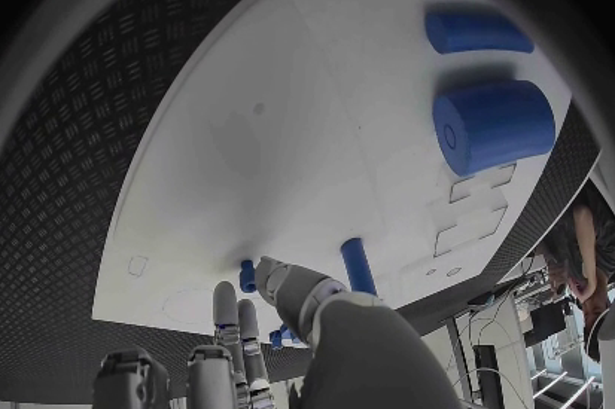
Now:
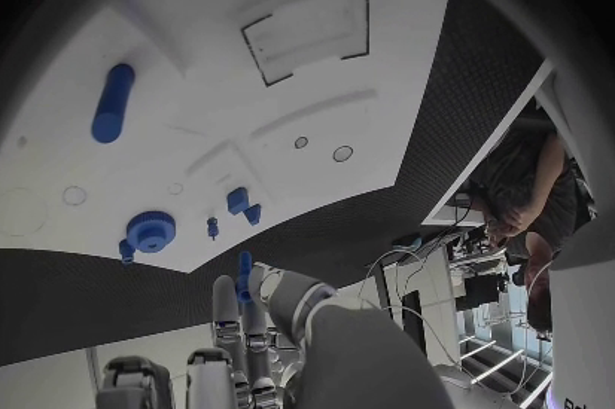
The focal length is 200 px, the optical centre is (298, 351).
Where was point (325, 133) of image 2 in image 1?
[448, 262]
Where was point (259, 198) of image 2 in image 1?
[388, 301]
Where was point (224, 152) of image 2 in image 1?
[382, 279]
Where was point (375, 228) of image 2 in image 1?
[458, 298]
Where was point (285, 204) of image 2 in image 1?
[402, 301]
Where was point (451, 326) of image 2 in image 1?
[524, 368]
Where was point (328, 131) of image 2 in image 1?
[450, 261]
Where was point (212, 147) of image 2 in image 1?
[375, 277]
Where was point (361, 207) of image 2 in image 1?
[452, 289]
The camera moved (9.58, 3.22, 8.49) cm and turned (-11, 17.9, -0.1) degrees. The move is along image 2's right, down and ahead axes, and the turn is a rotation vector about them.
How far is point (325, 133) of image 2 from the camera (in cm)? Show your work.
In image 1: (448, 262)
Lens distortion: too large to triangulate
Depth by eye ≈ 14.3 cm
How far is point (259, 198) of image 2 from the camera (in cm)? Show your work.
In image 1: (388, 301)
Lens distortion: too large to triangulate
Depth by eye ≈ 22.0 cm
